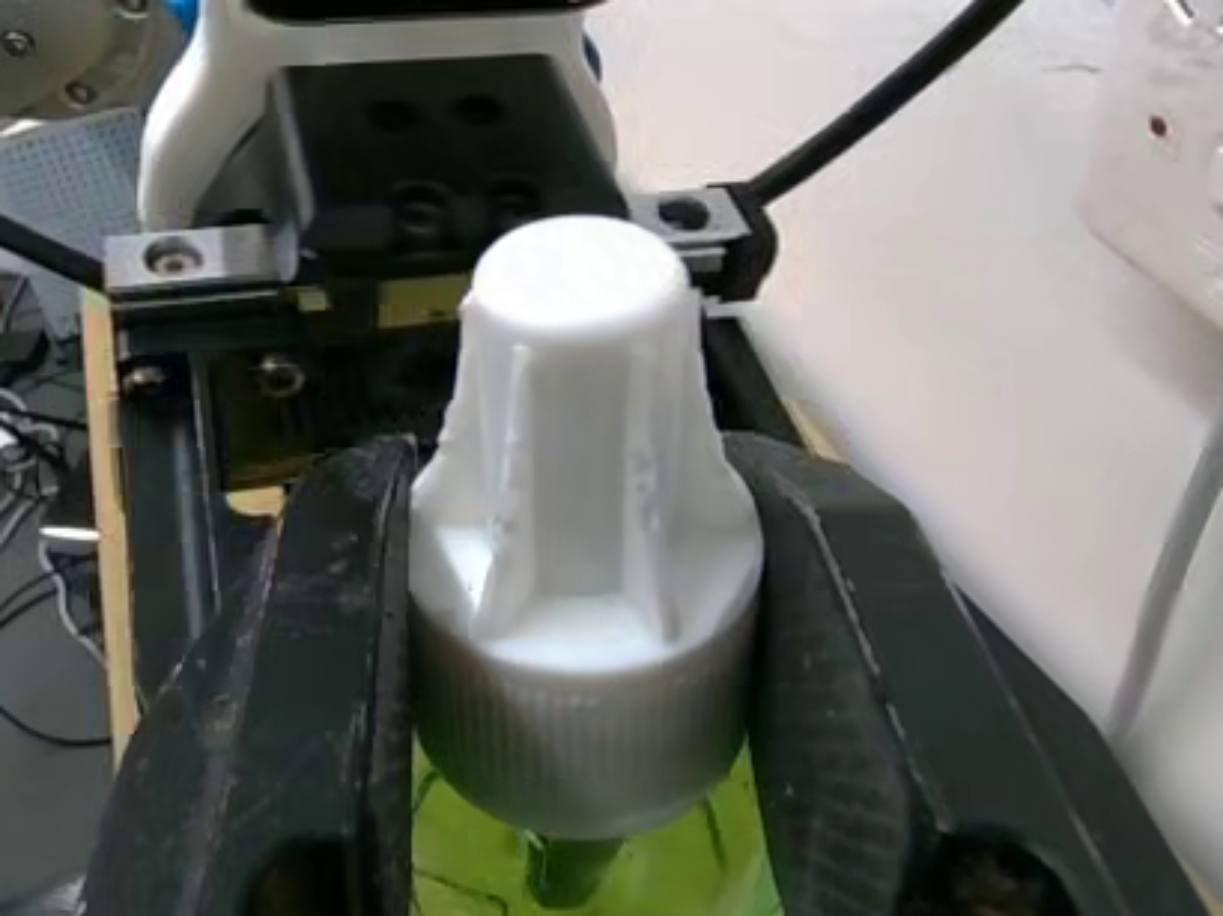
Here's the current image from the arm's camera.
What's the end-to-end length of the white cap? -> 0.045 m
need width of the white cap -> 0.024 m
